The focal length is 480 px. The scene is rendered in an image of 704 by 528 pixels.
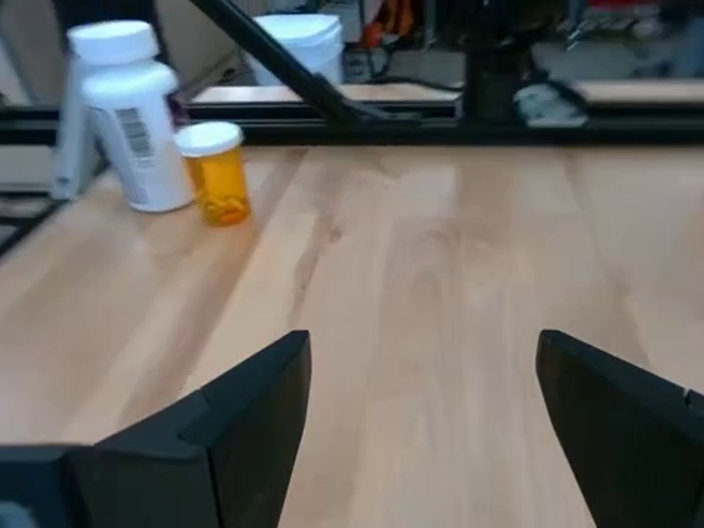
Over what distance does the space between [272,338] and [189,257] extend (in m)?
0.106

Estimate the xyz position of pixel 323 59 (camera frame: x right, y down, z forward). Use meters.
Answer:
(-0.116, -0.842, 1.962)

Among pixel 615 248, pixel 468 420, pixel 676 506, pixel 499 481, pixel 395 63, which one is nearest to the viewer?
pixel 676 506

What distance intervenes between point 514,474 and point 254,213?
26.4cm

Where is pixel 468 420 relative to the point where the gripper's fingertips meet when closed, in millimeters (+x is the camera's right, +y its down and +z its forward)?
(37, 52, 104)

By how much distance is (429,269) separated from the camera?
0.990 ft

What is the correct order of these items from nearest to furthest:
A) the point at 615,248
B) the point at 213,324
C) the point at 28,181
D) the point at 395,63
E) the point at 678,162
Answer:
the point at 213,324, the point at 615,248, the point at 678,162, the point at 28,181, the point at 395,63

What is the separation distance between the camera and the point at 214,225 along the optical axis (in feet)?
1.196

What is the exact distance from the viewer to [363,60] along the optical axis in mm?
2620

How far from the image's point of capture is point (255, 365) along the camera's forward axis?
0.085 metres

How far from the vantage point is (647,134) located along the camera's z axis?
1.347 ft

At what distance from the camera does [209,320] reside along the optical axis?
28.0cm

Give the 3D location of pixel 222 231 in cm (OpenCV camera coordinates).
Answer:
(-9.5, -2.4, 35.6)

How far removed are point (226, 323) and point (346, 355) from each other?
0.249 ft

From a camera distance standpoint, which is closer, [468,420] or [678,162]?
[468,420]

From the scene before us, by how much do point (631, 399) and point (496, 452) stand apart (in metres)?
0.144

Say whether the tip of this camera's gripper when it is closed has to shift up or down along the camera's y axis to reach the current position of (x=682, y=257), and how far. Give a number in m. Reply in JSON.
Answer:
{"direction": "up", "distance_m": 0.023}

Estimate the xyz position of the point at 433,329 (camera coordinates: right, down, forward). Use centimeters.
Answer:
(4.5, 3.6, 25.9)

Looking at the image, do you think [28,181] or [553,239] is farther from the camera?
[28,181]

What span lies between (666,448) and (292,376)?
0.061 meters

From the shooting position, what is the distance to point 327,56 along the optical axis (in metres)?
1.965

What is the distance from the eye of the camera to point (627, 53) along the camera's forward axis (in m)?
3.276

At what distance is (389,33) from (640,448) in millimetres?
3397

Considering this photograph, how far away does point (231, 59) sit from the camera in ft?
11.466

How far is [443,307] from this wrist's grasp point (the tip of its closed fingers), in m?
0.168

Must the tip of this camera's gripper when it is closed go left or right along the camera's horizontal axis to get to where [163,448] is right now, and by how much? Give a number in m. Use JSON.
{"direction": "left", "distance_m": 0.039}

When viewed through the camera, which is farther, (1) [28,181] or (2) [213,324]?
(1) [28,181]
